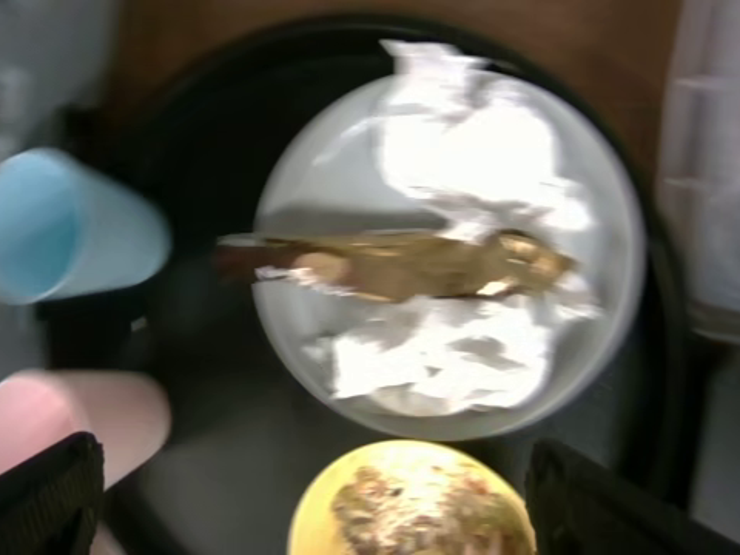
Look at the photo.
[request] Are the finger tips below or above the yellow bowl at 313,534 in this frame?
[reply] above
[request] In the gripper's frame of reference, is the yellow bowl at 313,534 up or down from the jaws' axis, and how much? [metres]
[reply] down: 0.169
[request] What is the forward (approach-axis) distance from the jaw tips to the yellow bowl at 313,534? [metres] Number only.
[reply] 0.117
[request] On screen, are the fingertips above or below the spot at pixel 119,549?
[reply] above
